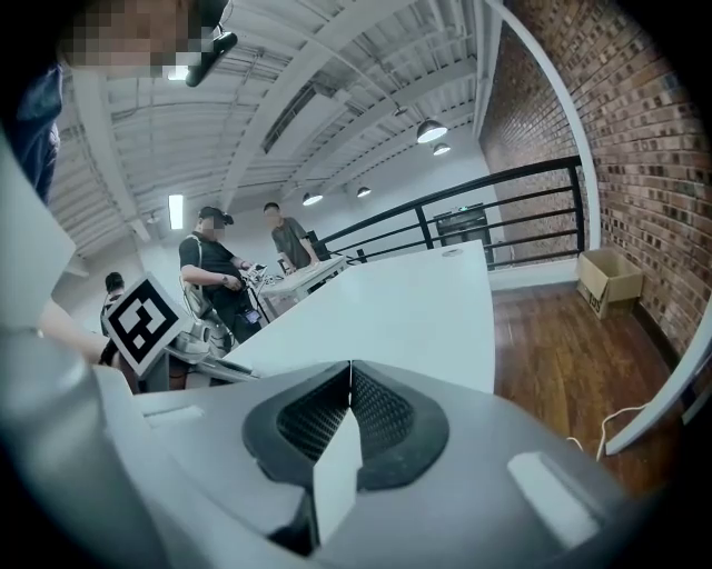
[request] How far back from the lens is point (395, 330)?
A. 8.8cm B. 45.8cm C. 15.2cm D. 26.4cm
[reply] D. 26.4cm
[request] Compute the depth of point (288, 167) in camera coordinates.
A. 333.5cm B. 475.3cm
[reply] A. 333.5cm
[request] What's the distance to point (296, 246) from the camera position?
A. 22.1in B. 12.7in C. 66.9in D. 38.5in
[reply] C. 66.9in
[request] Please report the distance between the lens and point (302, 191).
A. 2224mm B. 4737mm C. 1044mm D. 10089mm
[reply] B. 4737mm
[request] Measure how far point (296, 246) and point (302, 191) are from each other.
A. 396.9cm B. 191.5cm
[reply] A. 396.9cm
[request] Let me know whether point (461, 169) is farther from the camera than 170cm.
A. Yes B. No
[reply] A. Yes
